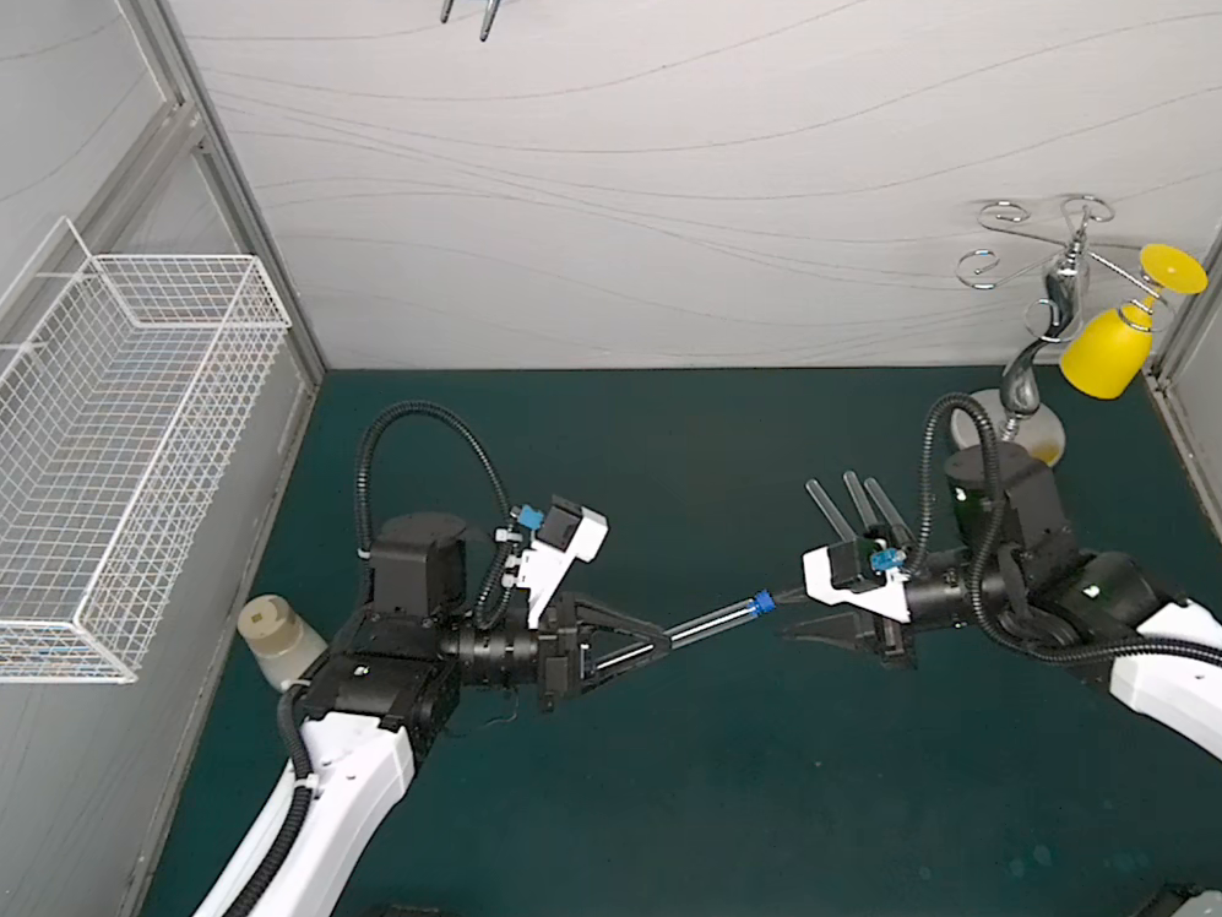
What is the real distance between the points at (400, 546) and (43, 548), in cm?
29.8
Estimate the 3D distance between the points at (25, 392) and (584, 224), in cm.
59.1
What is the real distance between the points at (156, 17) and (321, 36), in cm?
14.8
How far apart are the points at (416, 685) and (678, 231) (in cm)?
69.4
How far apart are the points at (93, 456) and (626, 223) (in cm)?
61.6
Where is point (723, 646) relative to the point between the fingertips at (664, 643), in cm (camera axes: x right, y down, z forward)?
4.6, 0.4, 0.4
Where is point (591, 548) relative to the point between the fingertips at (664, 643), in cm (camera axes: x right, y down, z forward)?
-5.2, -7.7, -3.6
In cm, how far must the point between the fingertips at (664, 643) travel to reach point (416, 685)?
19.6
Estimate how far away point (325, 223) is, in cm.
107.3
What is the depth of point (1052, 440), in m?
1.151
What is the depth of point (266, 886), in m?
0.453
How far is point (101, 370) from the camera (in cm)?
78.2
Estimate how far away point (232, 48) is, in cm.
92.1
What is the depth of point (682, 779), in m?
0.877
